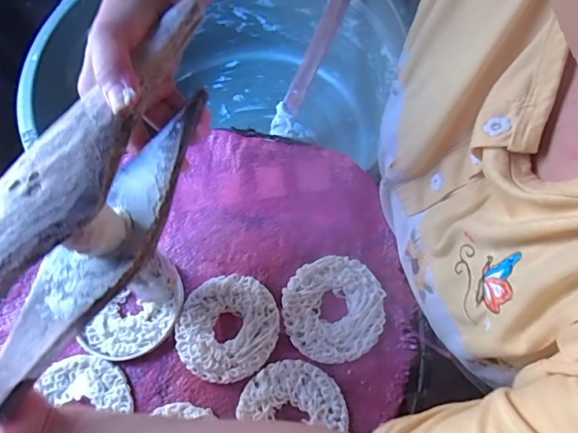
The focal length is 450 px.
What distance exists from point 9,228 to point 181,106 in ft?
0.510

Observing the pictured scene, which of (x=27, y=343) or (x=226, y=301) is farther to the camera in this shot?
(x=226, y=301)

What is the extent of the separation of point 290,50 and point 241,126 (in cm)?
13.8

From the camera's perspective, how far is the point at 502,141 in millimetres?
228

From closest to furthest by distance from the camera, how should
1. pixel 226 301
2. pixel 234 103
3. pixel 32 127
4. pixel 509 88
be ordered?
pixel 509 88
pixel 226 301
pixel 32 127
pixel 234 103

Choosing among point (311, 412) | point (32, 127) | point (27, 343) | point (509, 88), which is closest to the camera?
point (509, 88)

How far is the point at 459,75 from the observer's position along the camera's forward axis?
0.261 metres

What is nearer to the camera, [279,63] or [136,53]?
[136,53]

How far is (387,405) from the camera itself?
0.326 m

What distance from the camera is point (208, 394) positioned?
1.116ft

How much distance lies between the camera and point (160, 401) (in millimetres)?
341

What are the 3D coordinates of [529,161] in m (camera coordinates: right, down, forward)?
(0.124, -0.028, 0.232)

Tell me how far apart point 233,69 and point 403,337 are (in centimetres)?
49.8

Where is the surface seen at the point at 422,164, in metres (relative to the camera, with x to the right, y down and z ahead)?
(0.092, -0.036, 0.310)

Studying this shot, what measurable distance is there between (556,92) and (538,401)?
140 mm

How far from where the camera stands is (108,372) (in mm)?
345

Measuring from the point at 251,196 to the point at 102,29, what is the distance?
0.182 metres

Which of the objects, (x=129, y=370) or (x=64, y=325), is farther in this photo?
(x=129, y=370)

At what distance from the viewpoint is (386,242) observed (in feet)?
1.224

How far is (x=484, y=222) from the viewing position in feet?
0.849

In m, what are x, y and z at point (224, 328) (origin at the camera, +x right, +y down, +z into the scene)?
(-0.051, 0.088, 0.358)

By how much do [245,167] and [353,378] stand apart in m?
0.200

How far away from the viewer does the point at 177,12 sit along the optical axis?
297mm
